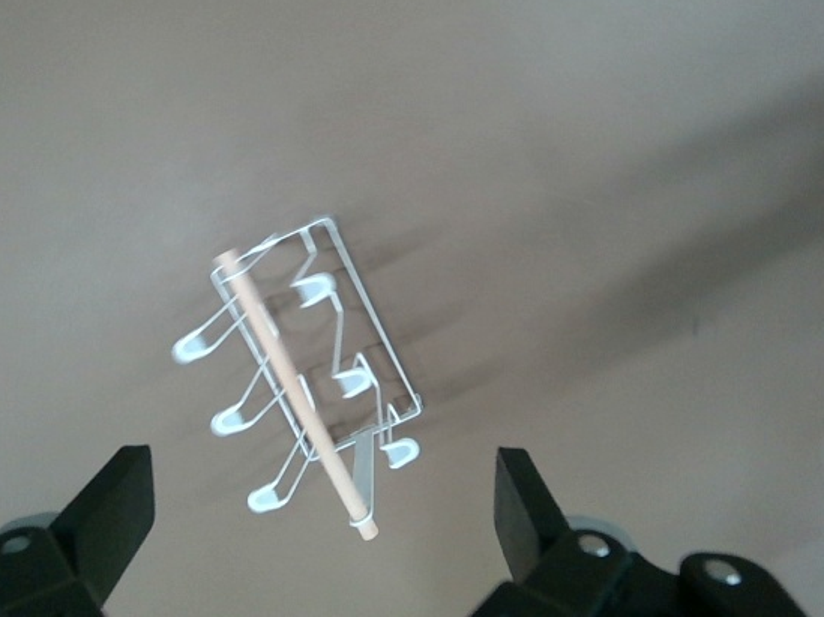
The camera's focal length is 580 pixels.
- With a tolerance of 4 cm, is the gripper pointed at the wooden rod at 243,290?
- no
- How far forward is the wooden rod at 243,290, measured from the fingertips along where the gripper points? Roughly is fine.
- Roughly 10 in.
